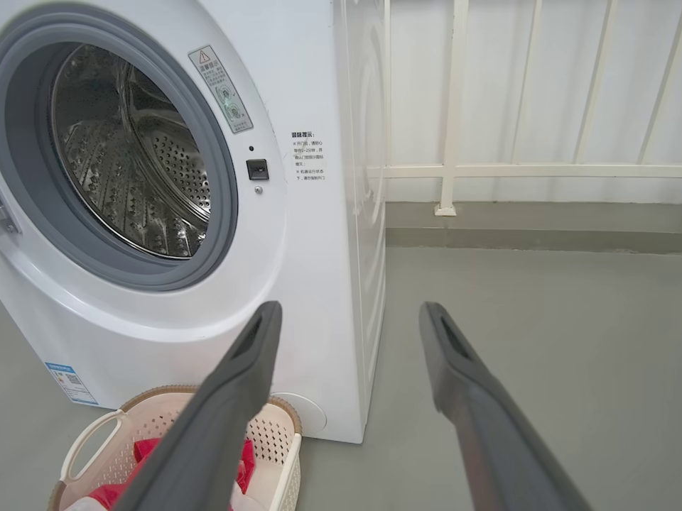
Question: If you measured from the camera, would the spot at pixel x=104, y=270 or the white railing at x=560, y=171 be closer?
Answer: The nearer one is the spot at pixel x=104, y=270.

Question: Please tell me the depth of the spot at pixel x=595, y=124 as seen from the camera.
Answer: Roughly 1031 millimetres.

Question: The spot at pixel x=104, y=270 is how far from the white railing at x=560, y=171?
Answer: The distance is about 1190 millimetres.

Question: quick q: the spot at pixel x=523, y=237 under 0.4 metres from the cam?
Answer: no

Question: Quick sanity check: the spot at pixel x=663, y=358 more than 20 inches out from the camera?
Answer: yes

